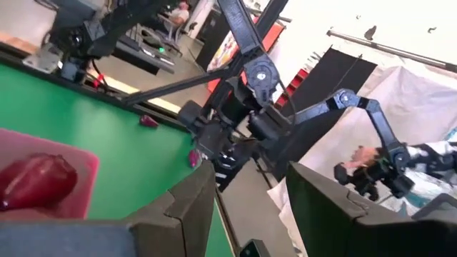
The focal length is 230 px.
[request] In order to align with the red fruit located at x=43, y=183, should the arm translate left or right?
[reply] left
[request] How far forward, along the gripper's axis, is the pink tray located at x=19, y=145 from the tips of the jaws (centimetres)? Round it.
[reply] 17 centimetres
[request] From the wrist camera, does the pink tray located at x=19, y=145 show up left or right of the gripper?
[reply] left
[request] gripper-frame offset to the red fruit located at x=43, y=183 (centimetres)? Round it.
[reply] left: 23 centimetres, down: 9 centimetres, forward: 13 centimetres
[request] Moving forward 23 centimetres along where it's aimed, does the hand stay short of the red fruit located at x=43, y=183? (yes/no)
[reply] no
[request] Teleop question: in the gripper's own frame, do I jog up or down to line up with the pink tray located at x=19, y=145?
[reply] down
